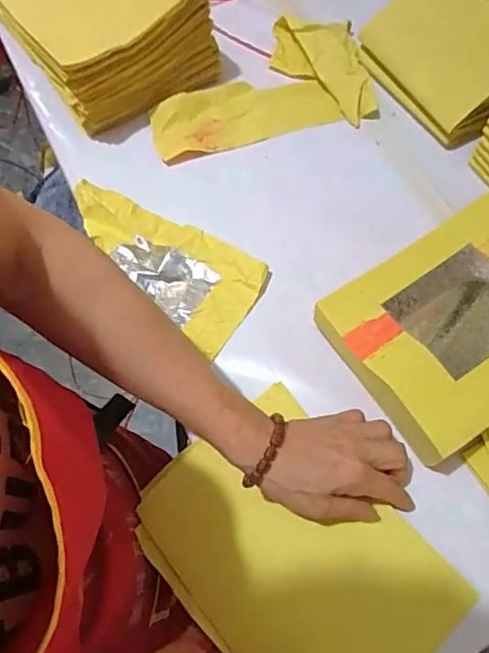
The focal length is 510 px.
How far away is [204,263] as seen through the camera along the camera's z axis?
50.7 centimetres

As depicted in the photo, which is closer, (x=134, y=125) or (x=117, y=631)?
(x=117, y=631)

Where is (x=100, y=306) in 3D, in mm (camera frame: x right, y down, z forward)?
(-89, -10, 334)

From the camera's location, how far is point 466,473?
394 millimetres

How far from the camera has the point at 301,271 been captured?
502mm

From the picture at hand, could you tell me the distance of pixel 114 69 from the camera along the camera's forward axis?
0.536 metres

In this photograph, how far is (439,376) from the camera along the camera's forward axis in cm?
38.0

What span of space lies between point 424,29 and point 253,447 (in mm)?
494

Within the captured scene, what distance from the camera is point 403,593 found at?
1.167 ft

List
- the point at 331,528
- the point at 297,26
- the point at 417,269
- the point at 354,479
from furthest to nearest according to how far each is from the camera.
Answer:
the point at 297,26, the point at 417,269, the point at 331,528, the point at 354,479

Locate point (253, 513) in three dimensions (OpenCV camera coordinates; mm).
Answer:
(7, 147, 388)

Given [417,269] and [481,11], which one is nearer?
[417,269]

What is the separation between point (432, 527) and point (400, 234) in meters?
0.272

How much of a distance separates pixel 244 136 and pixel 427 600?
1.590 ft

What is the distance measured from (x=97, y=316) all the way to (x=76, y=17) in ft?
2.017

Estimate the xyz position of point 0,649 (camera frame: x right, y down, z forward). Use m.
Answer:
(-0.091, 0.121, 0.187)

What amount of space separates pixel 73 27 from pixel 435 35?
0.495 metres

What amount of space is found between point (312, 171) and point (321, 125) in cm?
7.0

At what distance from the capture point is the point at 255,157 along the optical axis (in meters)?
0.555

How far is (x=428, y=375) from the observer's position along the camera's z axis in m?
0.381

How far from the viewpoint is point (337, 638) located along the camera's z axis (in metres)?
0.352

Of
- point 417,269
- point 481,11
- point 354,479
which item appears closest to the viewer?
point 354,479

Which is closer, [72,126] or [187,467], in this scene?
[187,467]
